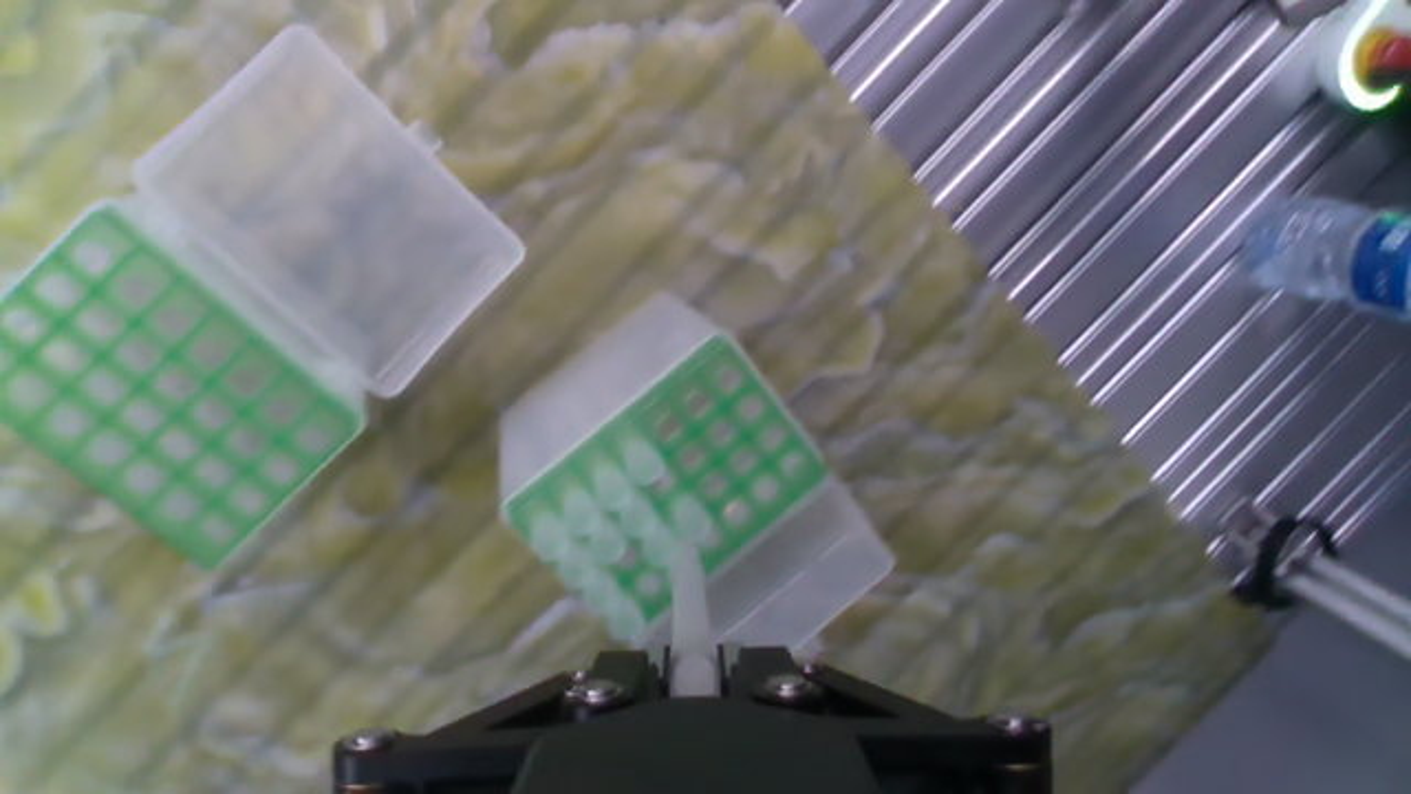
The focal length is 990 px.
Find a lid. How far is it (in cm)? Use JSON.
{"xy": [305, 186], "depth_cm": 49.2}
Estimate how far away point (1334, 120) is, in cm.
63.4
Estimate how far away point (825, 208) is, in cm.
56.4
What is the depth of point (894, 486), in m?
0.63
